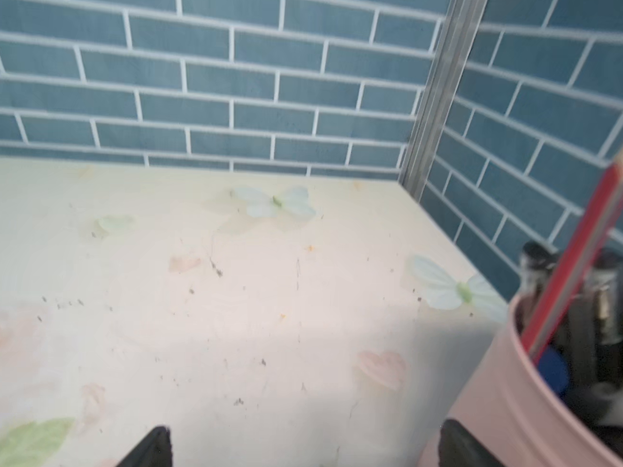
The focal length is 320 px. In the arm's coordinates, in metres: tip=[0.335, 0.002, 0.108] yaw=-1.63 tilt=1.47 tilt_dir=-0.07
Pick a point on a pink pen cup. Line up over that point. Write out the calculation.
Pink pen cup: at (529, 425)
Spot straight below the gripper: below the picture
Gap right in the picture ≈ 0.076 m
Gap up in the picture ≈ 0.007 m
Picture right, in the arm's axes = (cos(yaw), sin(yaw)) = (cos(-1.63), sin(-1.63)) = (-0.059, -0.998)
Picture up, in the arm's axes = (-sin(yaw), cos(yaw)) = (0.998, -0.059)
Move = gap right × picture right + gap up × picture up = 0.076 × (-0.059, -0.998) + 0.007 × (0.998, -0.059) = (0.003, -0.076) m
Goal = tip + move = (0.335, 0.002) + (0.003, -0.076) = (0.338, -0.074) m
Length of the move = √(0.003² + (-0.076)²) = 0.076 m
Lined up already (within 0.02 m)? 0.076 ≥ 0.02, so no
